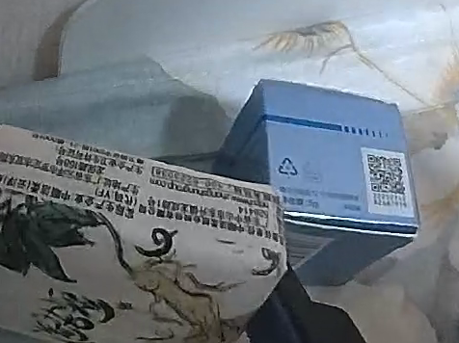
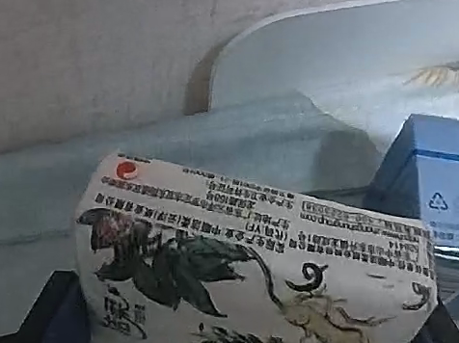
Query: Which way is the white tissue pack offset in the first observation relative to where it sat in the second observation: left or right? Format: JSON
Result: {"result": "left"}
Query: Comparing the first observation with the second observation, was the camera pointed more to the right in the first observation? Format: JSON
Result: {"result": "yes"}
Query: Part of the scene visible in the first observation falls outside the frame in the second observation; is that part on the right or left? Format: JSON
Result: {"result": "right"}
